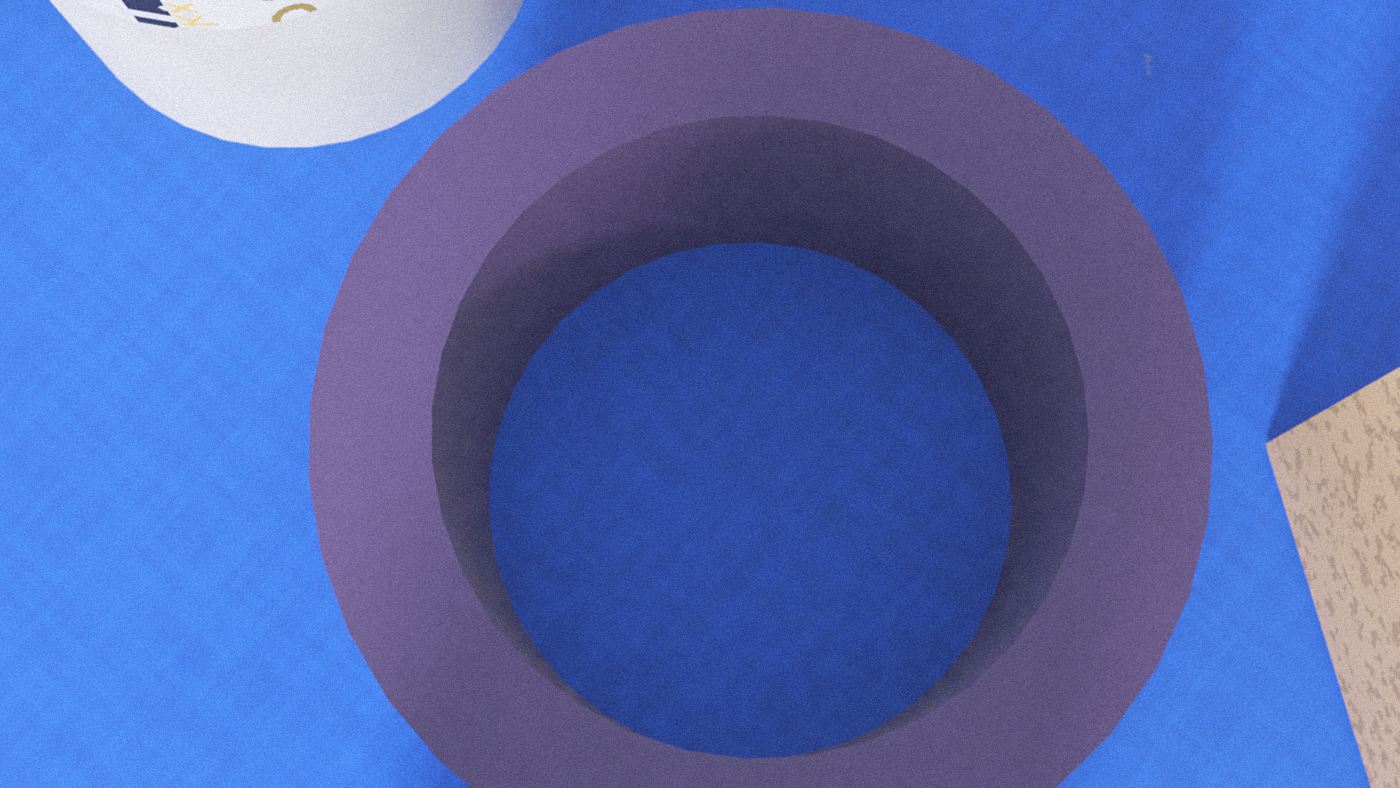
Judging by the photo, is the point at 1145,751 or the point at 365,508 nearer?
the point at 365,508

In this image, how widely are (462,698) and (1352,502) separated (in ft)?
0.383

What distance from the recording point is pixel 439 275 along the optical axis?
7.31 inches

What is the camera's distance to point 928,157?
0.189 m

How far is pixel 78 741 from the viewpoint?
0.221 metres

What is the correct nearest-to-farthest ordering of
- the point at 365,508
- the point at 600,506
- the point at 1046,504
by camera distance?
1. the point at 365,508
2. the point at 1046,504
3. the point at 600,506

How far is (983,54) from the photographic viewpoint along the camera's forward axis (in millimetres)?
243

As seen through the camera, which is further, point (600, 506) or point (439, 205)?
point (600, 506)

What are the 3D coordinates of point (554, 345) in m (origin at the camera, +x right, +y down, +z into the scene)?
(-0.022, -0.007, 0.233)

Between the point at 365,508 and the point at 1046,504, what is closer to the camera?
the point at 365,508

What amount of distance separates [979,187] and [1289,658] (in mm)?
87

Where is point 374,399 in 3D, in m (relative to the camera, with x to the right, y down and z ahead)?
(-0.038, 0.001, 0.182)

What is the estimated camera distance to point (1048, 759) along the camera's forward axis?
0.566 ft

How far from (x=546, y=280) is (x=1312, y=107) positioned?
0.122 metres

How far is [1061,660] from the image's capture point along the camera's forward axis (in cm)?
17.5

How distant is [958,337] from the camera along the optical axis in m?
0.230

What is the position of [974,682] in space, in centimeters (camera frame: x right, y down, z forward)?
(3.1, 3.2, 17.4)

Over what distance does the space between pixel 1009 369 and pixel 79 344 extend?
0.447ft

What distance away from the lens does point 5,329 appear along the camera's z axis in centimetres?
23.5

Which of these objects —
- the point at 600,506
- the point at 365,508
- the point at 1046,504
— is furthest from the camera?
the point at 600,506

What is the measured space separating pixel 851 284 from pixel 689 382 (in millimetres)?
29

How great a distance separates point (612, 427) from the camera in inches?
9.07

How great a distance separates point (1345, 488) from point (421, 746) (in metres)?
0.130
